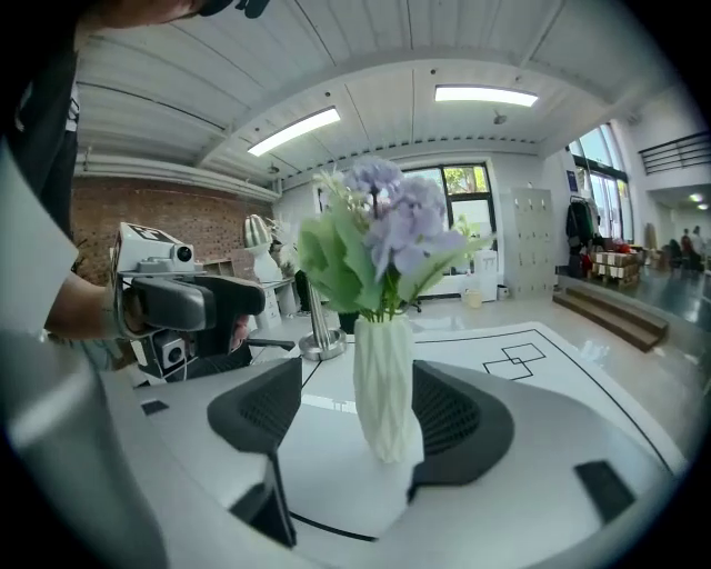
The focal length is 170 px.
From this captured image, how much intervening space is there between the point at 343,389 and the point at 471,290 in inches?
110.48

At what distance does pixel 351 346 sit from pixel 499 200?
3.545 meters

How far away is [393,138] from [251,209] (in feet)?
9.573

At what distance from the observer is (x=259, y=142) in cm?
143.4

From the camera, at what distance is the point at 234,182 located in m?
2.144

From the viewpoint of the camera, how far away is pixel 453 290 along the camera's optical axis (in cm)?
279.7

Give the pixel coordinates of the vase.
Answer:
(387, 383)

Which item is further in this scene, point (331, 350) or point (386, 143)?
point (386, 143)

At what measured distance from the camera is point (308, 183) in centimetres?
317.7

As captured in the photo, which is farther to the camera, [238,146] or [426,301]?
[426,301]

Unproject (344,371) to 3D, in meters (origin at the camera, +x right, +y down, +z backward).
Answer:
(-0.031, 0.220, -0.375)

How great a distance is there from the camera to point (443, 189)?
2769mm

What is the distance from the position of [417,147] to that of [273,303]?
12.239ft

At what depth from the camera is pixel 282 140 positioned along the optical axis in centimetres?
150.5

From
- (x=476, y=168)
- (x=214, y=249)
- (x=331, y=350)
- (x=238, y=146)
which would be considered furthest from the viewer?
(x=476, y=168)

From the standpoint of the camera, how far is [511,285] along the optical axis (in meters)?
2.283

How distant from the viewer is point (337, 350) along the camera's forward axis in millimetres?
439

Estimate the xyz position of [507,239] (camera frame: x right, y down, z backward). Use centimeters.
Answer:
(259.5, -72.1, -228.5)
